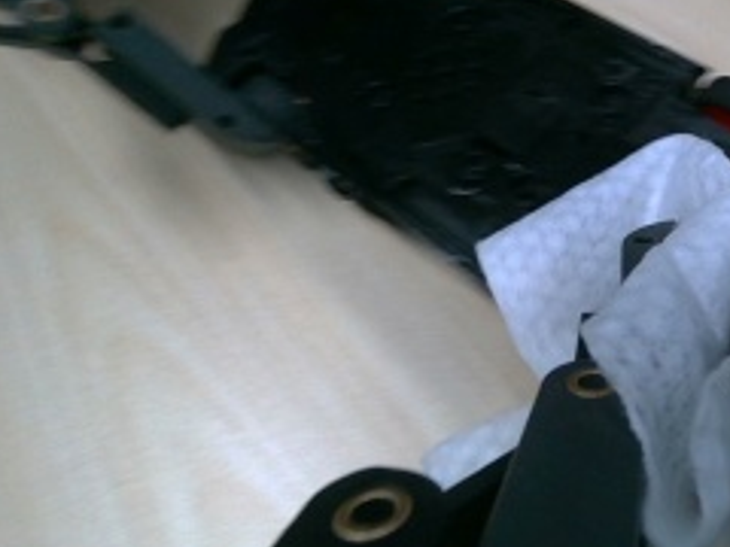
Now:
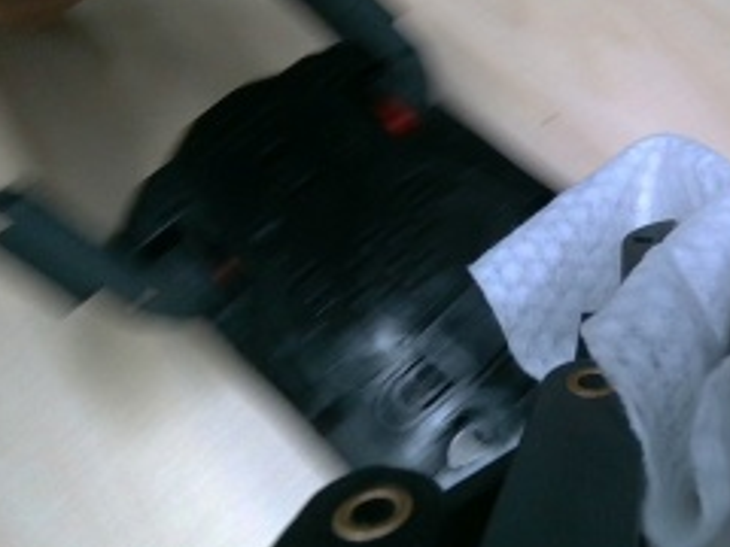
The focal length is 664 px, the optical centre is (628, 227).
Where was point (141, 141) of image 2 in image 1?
[203, 34]
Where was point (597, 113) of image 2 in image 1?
[618, 0]
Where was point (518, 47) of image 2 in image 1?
out of view
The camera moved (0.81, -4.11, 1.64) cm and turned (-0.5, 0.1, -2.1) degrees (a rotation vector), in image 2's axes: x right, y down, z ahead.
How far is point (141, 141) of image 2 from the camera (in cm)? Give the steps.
Match in image 1: (203, 34)
Lens distortion: small
Corrected for the turn = (203, 34) rotated by (0.5, -0.1, 2.1) degrees = (208, 12)
Disparity in y = 12 − 141 = -129 px
Pixels from centre = 12 − 227 = -215 px
Depth = (focal length × move down − pixels from centre × move ahead) / disparity = (664 × (-4.11) − (-215) × 1.64) / (-129) = (-2729.04 − (-352.6)) / (-129) = -2376.44 / (-129) = 18.4 cm
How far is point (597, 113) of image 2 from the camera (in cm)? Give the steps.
Match in image 1: (618, 0)
Lens distortion: small
Corrected for the turn = (618, 0) rotated by (0.5, -0.1, 2.1) degrees = (625, -7)
Disparity in y = -7 − 113 = -120 px
Pixels from centre = -7 − 227 = -234 px
Depth = (focal length × move down − pixels from centre × move ahead) / disparity = (664 × (-4.11) − (-234) × 1.64) / (-120) = (-2729.04 − (-383.76)) / (-120) = -2345.28 / (-120) = 19.5 cm
